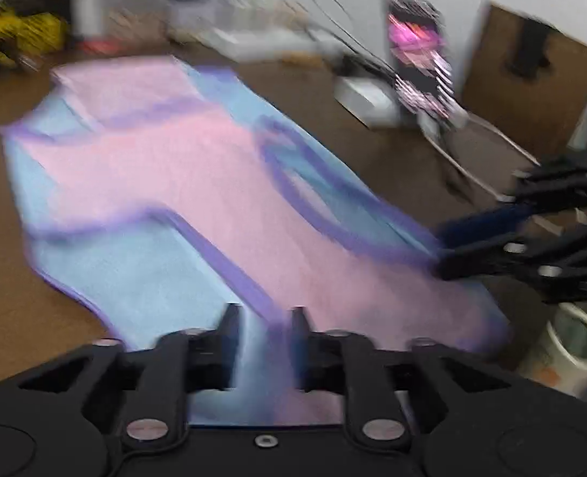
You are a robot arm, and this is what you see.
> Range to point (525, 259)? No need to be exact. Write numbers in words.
twenty centimetres
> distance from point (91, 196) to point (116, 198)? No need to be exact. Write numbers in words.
two centimetres
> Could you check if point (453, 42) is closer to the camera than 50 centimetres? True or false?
false
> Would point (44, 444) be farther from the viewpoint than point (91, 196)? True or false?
false
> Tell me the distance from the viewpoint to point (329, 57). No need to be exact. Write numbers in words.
sixty-three centimetres
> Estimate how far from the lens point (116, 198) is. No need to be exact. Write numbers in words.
twenty-seven centimetres
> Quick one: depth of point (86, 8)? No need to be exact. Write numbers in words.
fifty-five centimetres
